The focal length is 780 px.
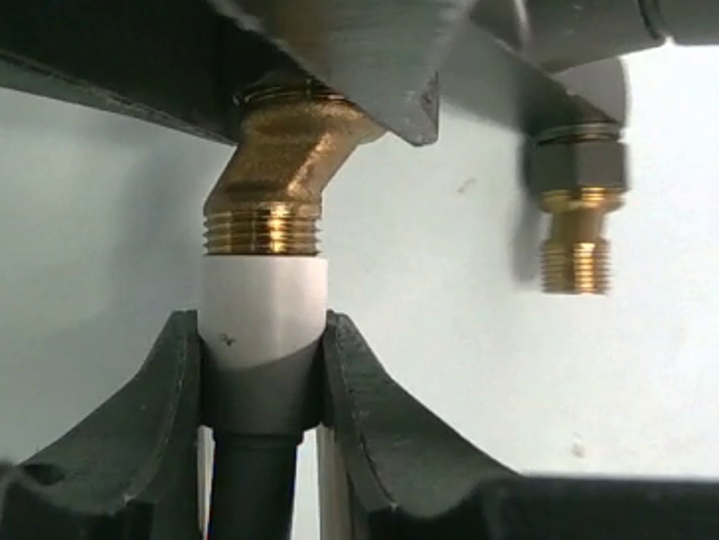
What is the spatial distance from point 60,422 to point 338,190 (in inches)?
3.58

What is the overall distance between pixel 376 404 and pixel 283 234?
0.117 ft

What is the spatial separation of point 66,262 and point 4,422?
0.105ft

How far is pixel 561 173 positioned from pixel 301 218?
13.1 centimetres

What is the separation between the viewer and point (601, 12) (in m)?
0.167

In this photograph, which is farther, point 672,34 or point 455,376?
point 455,376

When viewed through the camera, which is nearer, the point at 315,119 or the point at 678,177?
the point at 315,119

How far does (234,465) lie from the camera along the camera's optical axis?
0.120 metres

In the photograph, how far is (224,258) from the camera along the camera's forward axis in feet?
0.397

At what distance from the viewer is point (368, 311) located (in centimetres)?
20.7

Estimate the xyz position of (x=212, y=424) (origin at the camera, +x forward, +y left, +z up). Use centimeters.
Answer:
(12.2, 2.4, -2.5)

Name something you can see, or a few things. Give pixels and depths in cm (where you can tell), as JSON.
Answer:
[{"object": "white sleeve", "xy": [265, 293], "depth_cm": 12.0}, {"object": "brass thread", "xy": [265, 228]}]

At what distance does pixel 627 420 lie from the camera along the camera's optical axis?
30.7 centimetres

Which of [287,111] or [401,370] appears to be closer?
[287,111]

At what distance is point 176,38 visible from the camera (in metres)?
0.117

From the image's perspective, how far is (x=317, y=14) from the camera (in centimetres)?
6.7

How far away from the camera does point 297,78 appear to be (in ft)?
0.404

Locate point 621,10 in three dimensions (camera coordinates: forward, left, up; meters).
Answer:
(0.166, -0.054, 0.054)
